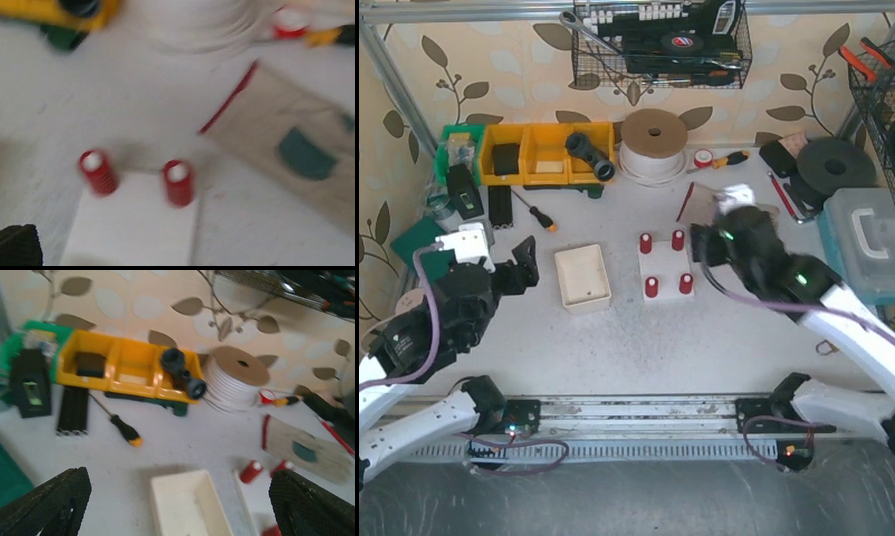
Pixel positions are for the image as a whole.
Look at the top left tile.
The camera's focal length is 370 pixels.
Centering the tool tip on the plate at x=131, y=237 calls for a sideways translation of 8 centimetres to the left.
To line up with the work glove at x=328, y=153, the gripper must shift right.
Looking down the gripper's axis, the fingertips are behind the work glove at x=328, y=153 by 28 centimetres.
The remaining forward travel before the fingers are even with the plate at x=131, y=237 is 19 centimetres.
